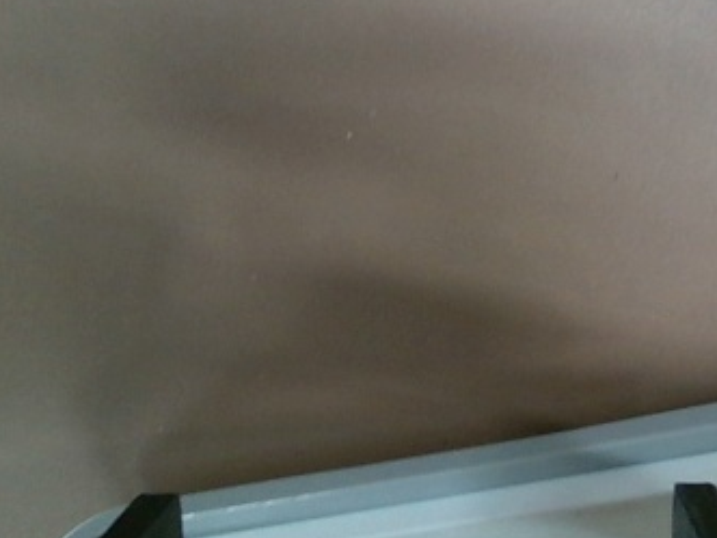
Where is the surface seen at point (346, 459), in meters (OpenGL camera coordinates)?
(-0.003, -0.056, -0.257)

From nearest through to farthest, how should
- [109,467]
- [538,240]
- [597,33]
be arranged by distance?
1. [597,33]
2. [538,240]
3. [109,467]

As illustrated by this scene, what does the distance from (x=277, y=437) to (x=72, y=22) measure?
12.8 centimetres

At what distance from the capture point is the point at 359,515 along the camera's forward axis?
237 mm

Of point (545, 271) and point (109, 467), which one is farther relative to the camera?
point (109, 467)

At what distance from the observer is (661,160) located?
0.658ft

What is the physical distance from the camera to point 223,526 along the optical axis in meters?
0.251

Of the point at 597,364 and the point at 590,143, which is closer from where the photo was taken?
the point at 590,143

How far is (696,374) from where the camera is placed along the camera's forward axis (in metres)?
0.222

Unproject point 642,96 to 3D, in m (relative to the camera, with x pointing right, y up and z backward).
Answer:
(0.069, 0.042, -0.195)

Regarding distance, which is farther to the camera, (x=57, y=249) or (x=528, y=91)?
(x=57, y=249)

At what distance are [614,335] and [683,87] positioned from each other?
0.229ft

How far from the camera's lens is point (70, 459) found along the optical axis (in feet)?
0.910

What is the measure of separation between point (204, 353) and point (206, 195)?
1.90 inches

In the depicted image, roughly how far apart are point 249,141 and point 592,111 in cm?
8.9

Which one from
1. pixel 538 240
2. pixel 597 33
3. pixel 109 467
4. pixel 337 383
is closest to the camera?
pixel 597 33

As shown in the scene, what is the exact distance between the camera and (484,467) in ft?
0.737

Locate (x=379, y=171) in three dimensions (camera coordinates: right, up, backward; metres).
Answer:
(0.006, 0.025, -0.218)

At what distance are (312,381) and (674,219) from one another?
111 millimetres

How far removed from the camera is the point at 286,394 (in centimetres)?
25.2

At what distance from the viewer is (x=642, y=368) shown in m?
0.224

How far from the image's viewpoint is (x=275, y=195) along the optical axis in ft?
0.744

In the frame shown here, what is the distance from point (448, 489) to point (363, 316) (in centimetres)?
5.1
